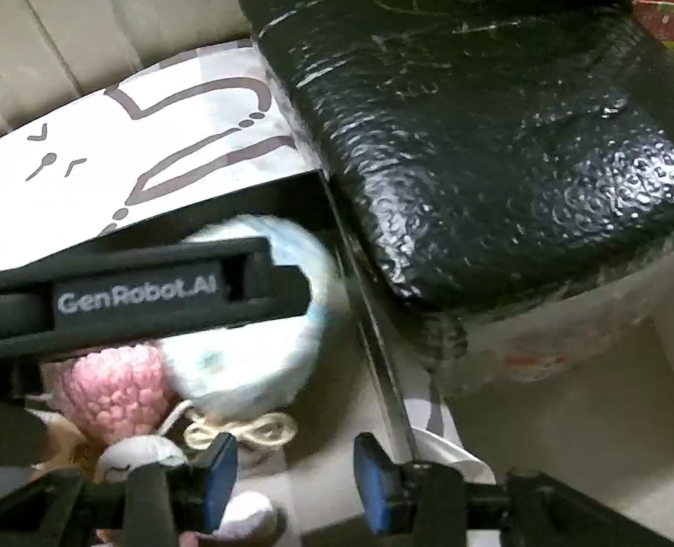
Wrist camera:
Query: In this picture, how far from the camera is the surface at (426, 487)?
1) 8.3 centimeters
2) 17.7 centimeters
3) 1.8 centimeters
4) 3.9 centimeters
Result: 1) 8.3 centimeters
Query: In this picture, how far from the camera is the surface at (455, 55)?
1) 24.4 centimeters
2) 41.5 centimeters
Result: 1) 24.4 centimeters
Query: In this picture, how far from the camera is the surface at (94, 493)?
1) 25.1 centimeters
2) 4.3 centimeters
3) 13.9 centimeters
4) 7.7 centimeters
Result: 4) 7.7 centimeters
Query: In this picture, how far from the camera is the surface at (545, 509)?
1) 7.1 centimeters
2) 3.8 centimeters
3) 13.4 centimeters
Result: 1) 7.1 centimeters
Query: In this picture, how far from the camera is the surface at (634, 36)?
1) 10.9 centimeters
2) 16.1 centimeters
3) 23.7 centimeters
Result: 3) 23.7 centimeters
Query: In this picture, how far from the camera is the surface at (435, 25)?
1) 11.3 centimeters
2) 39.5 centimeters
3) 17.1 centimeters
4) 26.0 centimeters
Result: 4) 26.0 centimeters
